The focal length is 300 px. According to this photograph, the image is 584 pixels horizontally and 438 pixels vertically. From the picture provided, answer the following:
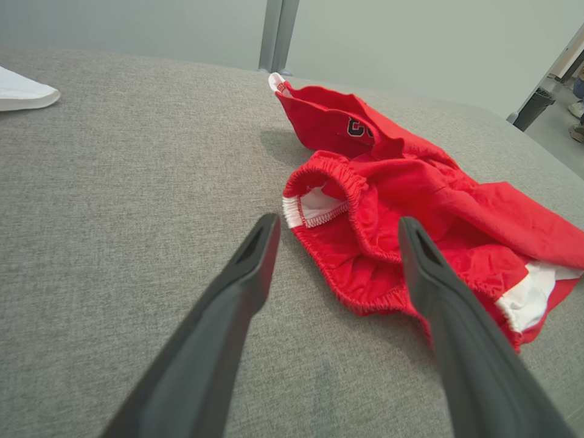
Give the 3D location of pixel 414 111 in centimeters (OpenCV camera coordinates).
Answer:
(19.6, -17.3, 44.6)

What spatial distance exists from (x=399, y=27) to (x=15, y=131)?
2.536 feet

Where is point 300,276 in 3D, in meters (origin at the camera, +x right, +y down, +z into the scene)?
(0.006, 0.036, 0.189)

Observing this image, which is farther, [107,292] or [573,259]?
[573,259]

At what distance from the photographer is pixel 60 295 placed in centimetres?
15.3

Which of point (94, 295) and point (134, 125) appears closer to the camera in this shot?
point (94, 295)

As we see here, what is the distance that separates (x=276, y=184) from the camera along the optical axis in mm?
234

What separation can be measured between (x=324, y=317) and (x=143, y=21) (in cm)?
64.6

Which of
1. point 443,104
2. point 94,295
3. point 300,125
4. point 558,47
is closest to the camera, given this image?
point 94,295

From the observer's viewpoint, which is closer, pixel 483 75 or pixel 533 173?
pixel 533 173

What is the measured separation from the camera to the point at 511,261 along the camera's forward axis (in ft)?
0.627

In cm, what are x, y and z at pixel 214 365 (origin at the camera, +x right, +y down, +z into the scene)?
(-1.6, 3.1, 6.6)

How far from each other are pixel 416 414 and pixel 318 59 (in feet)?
2.426

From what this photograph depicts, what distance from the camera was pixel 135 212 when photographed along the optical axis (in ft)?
0.626

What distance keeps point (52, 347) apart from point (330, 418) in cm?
13.4

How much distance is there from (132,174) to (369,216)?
6.34 inches

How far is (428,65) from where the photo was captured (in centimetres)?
77.5

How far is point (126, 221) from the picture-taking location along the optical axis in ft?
0.610

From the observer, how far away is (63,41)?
1.815 ft

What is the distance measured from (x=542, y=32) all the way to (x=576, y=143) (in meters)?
1.489

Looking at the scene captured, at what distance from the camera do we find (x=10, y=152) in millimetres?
199

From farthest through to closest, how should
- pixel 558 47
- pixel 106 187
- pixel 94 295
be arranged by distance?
pixel 558 47 → pixel 106 187 → pixel 94 295

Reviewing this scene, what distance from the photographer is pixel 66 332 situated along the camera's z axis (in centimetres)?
14.5
